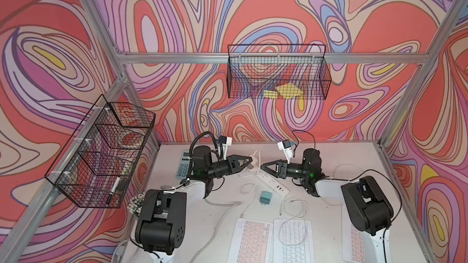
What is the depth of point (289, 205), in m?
1.010
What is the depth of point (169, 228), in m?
0.523
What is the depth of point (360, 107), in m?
1.122
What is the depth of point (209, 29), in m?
0.859
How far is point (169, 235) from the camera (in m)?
0.519
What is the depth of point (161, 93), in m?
1.047
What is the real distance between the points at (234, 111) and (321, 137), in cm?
48.3
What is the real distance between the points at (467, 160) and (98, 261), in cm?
127.8
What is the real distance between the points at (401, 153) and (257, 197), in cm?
71.4
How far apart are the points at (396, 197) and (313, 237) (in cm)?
43.7
